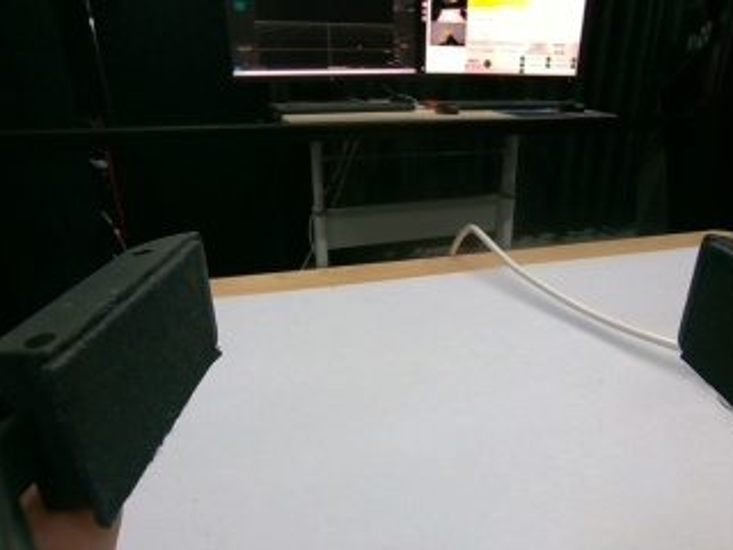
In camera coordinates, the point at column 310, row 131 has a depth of 118 centimeters.
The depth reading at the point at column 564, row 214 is 270 centimeters.
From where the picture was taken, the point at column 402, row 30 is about 176 centimeters away.
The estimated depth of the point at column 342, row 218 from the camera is 204 centimeters.
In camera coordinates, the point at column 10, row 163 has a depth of 128 centimeters.
